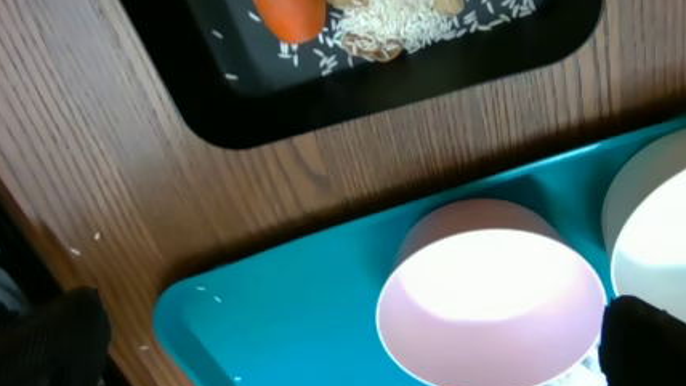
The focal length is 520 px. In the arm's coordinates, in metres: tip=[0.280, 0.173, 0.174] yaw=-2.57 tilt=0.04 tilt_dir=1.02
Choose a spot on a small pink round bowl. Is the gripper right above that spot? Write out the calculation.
Small pink round bowl: pixel (491, 306)
Spot straight below the gripper: (366, 36)
Error right in the image ≈ 0.082 m
Error up in the image ≈ -0.170 m
Image right, in the arm's axes = (cos(yaw), sin(yaw)) = (cos(-2.57), sin(-2.57)) = (-0.841, -0.541)
Image up, in the arm's axes = (-sin(yaw), cos(yaw)) = (0.541, -0.841)
Move = error right * image right + error up * image up = 0.082 * (-0.841, -0.541) + (-0.170) * (0.541, -0.841) = (-0.161, 0.099) m
Goal = tip + move = (0.280, 0.173) + (-0.161, 0.099) = (0.119, 0.272) m
Distance to move = sqrt((-0.161)^2 + 0.099^2) = 0.189 m
Lined up (within 0.02 m)? 0.189 >= 0.02, so no
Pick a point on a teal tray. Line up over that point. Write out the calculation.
Teal tray: pixel (258, 338)
Spot straight below the gripper: (366, 36)
Error right in the image ≈ -0.069 m
Error up in the image ≈ -0.217 m
Image right, in the arm's axes = (cos(yaw), sin(yaw)) = (cos(-2.57), sin(-2.57)) = (-0.841, -0.541)
Image up, in the arm's axes = (-sin(yaw), cos(yaw)) = (0.541, -0.841)
Move = error right * image right + error up * image up = -0.069 * (-0.841, -0.541) + (-0.217) * (0.541, -0.841) = (-0.059, 0.220) m
Goal = tip + move = (0.280, 0.173) + (-0.059, 0.220) = (0.221, 0.393) m
Distance to move = sqrt((-0.059)^2 + 0.220^2) = 0.228 m
Lined up to begin with (within 0.02 m)? 0.228 >= 0.02, so no
